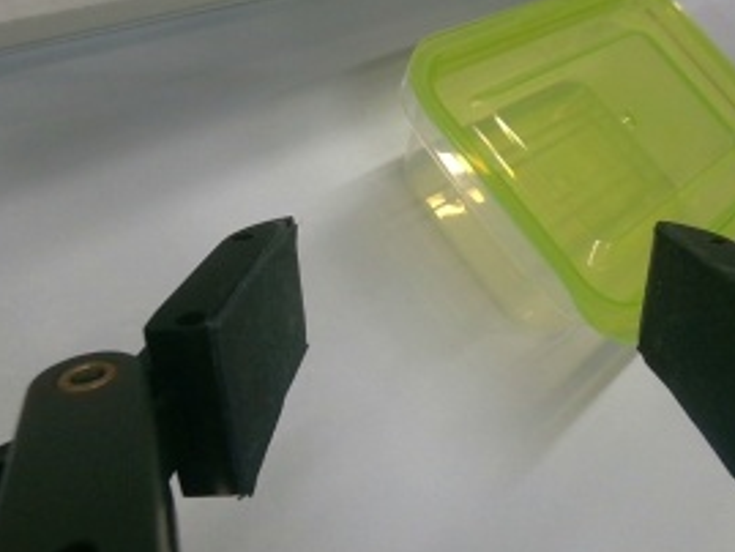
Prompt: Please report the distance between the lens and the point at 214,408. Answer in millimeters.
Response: Close to 80 millimeters.

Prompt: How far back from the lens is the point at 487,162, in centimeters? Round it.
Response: 17 centimeters or so.

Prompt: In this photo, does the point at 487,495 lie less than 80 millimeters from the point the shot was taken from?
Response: no

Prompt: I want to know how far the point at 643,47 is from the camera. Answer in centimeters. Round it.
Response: 23 centimeters from the camera.

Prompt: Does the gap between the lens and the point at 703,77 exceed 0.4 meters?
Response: no

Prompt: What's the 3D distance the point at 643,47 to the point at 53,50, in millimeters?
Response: About 218 millimeters, straight-line.

